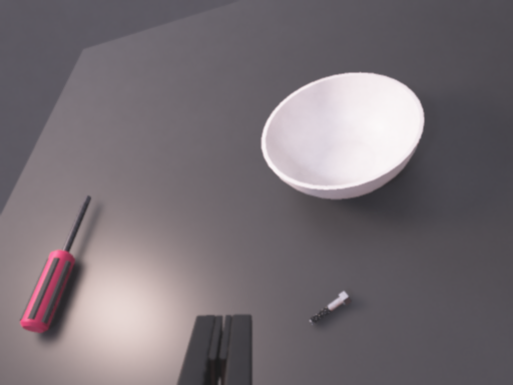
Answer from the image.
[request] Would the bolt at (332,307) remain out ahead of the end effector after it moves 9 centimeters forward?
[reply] Yes
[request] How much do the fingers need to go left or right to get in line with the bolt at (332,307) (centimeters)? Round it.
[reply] Right by 7 centimeters
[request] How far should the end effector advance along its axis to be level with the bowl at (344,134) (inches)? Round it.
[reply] 11 inches
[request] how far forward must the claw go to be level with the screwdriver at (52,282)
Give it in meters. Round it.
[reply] 0.25 meters
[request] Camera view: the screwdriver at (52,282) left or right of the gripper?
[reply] Left
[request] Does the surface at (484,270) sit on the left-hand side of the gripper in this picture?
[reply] No
